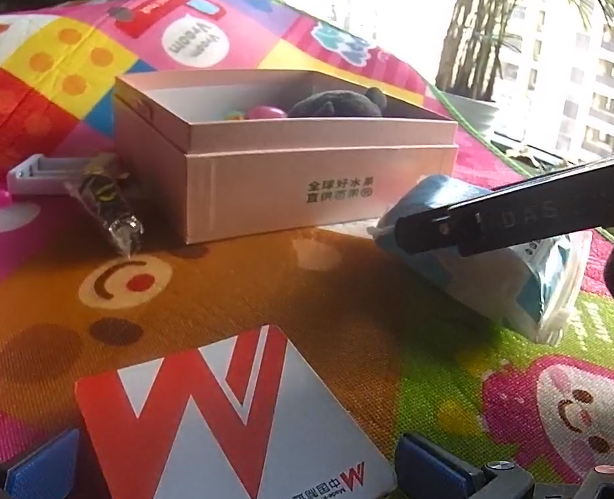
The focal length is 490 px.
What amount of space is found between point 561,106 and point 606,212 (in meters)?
2.08

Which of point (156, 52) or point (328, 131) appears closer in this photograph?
point (328, 131)

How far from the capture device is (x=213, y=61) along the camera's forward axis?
499mm

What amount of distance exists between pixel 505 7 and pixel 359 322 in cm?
184.7

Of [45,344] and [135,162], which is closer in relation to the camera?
[45,344]

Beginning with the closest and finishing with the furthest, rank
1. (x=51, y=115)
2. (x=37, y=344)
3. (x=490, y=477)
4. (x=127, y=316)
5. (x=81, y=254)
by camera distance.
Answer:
1. (x=490, y=477)
2. (x=37, y=344)
3. (x=127, y=316)
4. (x=81, y=254)
5. (x=51, y=115)

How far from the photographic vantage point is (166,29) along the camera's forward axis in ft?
1.58

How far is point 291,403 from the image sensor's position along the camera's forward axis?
156mm

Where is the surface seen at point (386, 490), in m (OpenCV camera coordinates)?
(0.026, 0.070, 0.134)

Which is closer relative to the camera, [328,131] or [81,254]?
[81,254]

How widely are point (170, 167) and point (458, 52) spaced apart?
1.78 meters

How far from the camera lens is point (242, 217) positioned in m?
0.28

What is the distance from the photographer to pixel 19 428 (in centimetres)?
14.2

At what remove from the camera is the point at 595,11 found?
1525 millimetres

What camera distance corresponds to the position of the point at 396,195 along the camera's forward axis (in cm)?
33.0

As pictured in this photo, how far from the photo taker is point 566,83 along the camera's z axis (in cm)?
181.1

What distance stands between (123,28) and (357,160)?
316mm

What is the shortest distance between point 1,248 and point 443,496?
0.26 m

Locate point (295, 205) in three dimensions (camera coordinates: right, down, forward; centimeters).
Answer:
(-0.6, -2.6, 28.9)

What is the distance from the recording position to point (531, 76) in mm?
1897

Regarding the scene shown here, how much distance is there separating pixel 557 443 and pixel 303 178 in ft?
0.63

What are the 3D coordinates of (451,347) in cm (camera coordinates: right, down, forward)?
(6.6, 4.2, 21.4)

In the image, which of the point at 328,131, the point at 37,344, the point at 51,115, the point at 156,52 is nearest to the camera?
the point at 37,344
